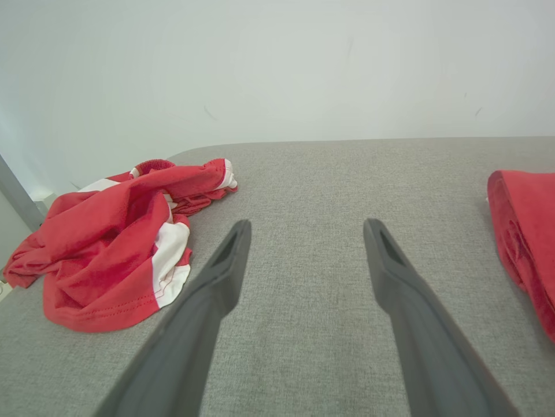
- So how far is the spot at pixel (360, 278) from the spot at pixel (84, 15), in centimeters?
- 74.8 cm
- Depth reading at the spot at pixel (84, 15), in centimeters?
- 59.5 cm
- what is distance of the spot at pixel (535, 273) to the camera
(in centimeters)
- 16.7 cm
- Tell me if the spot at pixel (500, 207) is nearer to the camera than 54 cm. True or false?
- true
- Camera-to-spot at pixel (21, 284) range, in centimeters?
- 28.3 cm
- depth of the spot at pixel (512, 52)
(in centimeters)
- 47.5 cm
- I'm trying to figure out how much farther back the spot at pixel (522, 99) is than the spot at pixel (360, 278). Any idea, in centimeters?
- 29.9 cm
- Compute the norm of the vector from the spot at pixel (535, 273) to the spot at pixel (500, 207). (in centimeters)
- 6.8 cm
